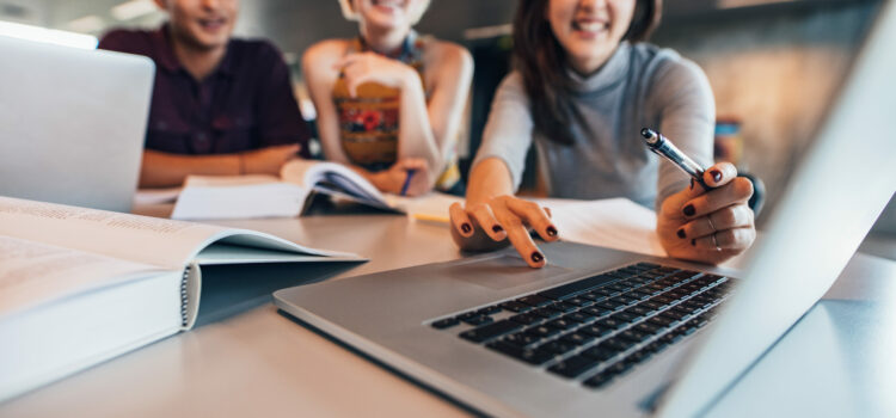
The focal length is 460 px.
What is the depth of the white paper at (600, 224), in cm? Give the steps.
Edge pixels: (536, 201), (656, 222)
Real size ≈ 18.2 cm
Apparent size = √((656 - 536)² + (222 - 201)²) = 122 px
Depth = focal length · real size / apparent size = 460 · 18.2 / 122 = 68.6 cm
